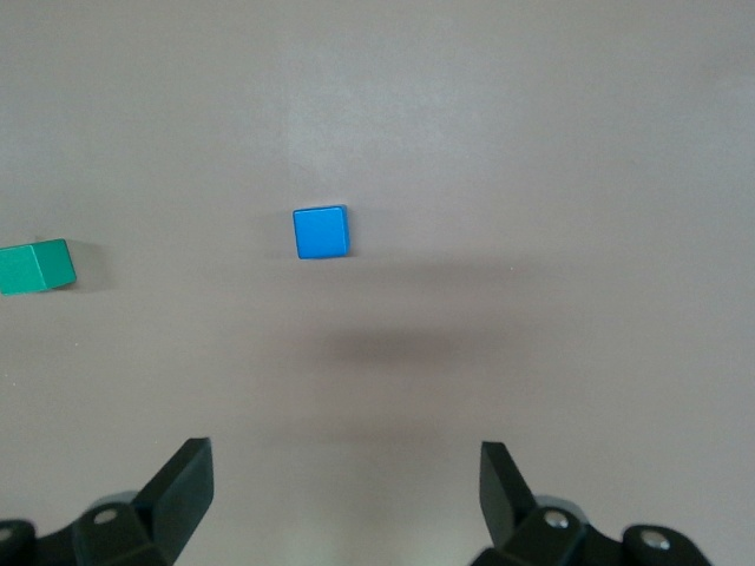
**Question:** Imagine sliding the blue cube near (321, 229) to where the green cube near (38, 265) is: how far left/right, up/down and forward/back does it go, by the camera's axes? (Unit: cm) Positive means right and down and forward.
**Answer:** (-29.8, 3.6, 1.1)

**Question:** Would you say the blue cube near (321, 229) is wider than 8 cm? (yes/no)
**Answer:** No.

